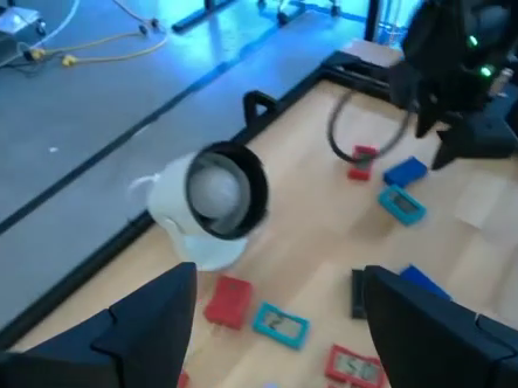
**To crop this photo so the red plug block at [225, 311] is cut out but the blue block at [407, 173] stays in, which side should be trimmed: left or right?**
Left.

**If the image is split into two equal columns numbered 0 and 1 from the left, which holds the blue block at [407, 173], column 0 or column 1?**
Column 1.

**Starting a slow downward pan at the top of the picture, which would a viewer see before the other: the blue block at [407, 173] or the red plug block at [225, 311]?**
The blue block.

